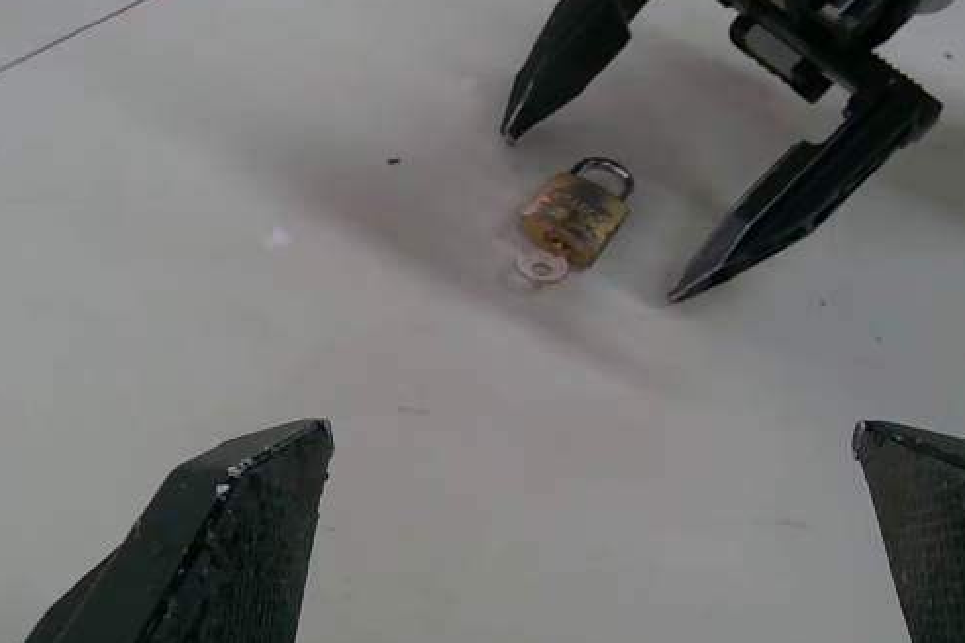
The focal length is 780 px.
Input: Give me the width of the brass padlock at <573, 218>, please.
Output: 1.0 inches
Input: Please tell me the depth of the brass padlock at <573, 218> as seen from the camera.
Output: 8.5 inches
